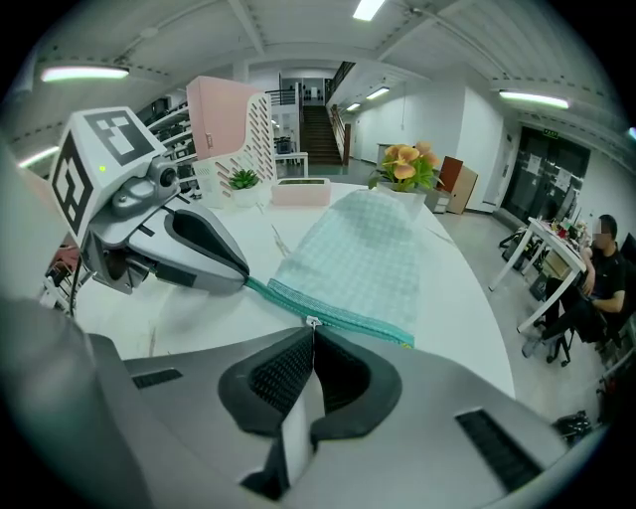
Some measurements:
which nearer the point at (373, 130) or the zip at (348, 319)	The zip at (348, 319)
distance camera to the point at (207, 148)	25.2 centimetres
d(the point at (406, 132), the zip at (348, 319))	433.9 centimetres
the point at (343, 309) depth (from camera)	12.4 centimetres
